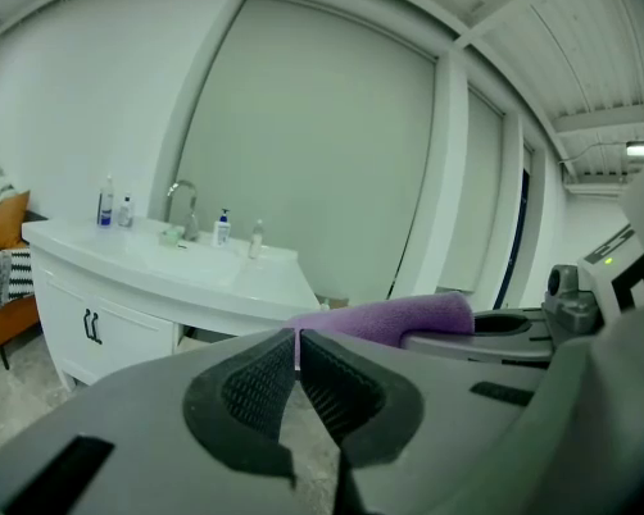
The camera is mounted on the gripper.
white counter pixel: <139, 247>
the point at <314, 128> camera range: 97cm
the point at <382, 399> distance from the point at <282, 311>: 42cm
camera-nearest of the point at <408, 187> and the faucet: The faucet
